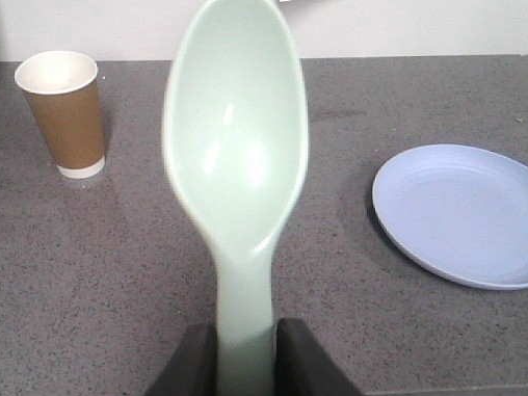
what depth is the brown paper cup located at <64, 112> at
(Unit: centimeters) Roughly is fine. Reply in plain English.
From the lens, the brown paper cup located at <64, 112> is about 56 cm away.
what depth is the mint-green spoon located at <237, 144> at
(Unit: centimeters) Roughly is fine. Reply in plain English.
From the lens, the mint-green spoon located at <237, 144> is about 15 cm away.
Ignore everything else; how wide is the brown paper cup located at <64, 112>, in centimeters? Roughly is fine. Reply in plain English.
The real width of the brown paper cup located at <64, 112> is roughly 8 cm.
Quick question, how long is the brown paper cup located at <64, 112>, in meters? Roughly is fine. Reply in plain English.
Taking its longest dimension, the brown paper cup located at <64, 112> measures about 0.15 m.
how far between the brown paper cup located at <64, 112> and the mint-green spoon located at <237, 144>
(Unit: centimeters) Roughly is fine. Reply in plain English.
In the real scene, the brown paper cup located at <64, 112> and the mint-green spoon located at <237, 144> are separated by 47 cm, point to point.
